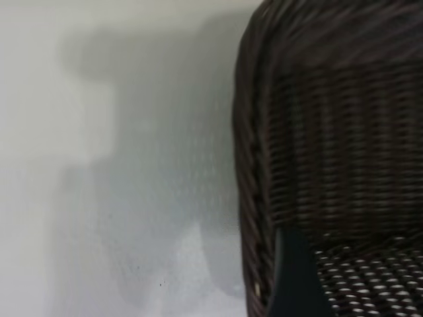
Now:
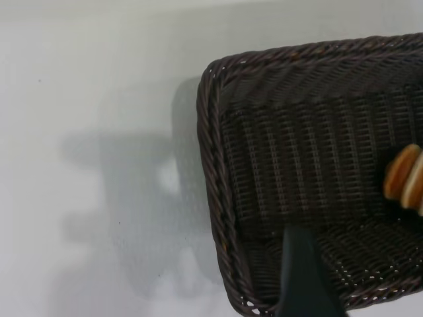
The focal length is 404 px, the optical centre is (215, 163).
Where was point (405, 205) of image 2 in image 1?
out of view
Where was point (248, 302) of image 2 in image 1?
out of view
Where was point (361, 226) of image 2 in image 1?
out of view
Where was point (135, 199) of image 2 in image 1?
[132, 185]
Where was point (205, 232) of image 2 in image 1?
[223, 234]
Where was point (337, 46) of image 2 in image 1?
out of view
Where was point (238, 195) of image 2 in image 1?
[274, 190]
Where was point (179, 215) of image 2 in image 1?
[190, 210]
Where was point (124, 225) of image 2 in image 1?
[115, 219]
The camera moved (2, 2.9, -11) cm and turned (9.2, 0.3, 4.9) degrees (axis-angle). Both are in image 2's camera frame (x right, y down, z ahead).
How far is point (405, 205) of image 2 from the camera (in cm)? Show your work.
In image 1: out of view, so can't triangulate
Depth by eye ≈ 37.3 cm
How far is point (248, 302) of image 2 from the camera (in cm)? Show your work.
In image 1: out of view, so can't triangulate
Depth by eye ≈ 29.4 cm
